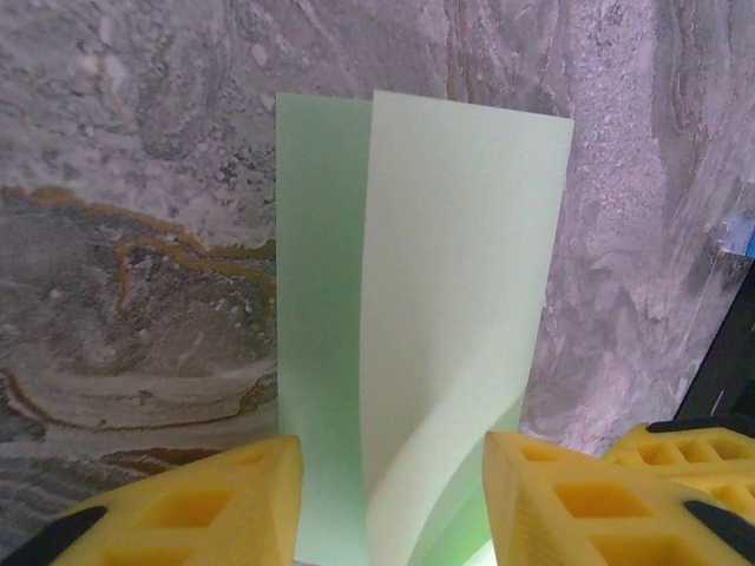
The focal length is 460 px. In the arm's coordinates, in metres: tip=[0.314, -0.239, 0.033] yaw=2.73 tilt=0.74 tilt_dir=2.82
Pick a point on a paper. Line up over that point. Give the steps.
Paper: pixel (418, 203)
Going straight down, the gripper lands at: (358, 433)
Gap right in the image ~ 0.016 m
Gap up in the image ~ 0.048 m
Image right, in the arm's axes = (cos(yaw), sin(yaw)) = (cos(2.73), sin(2.73)) = (-0.916, 0.400)
Image up, in the arm's axes = (-sin(yaw), cos(yaw)) = (-0.400, -0.916)
Move = gap right * image right + gap up * image up = 0.016 * (-0.916, 0.400) + 0.048 * (-0.400, -0.916) = (-0.034, -0.038) m
Target = tip + move = (0.314, -0.239) + (-0.034, -0.038) = (0.280, -0.277) m
Length of the move = sqrt((-0.034)**2 + (-0.038)**2) = 0.051 m
Lined up already (within 0.02 m)? 0.051 >= 0.02, so no
